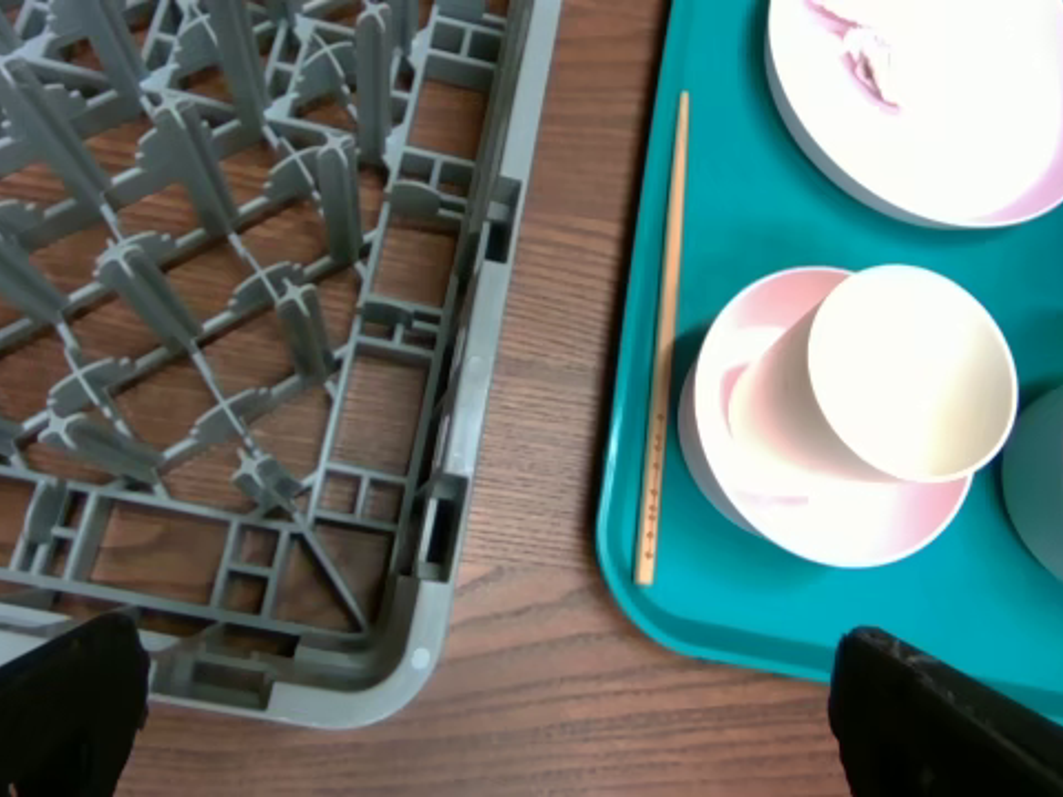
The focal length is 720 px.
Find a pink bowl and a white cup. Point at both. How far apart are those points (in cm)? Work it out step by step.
Pink bowl: at (964, 158), depth ≈ 37.2 cm
White cup: at (875, 397), depth ≈ 23.8 cm
Gap in the image plane ≈ 17.3 cm
Depth gap = 37.2 - 23.8 = 13.4 cm
Total distance = √(gap in the image plane² + depth gap²) = √(17.3² + 13.4²) = 21.9 cm
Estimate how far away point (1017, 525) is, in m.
0.327
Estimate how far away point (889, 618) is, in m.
0.314
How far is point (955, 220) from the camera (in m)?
0.352
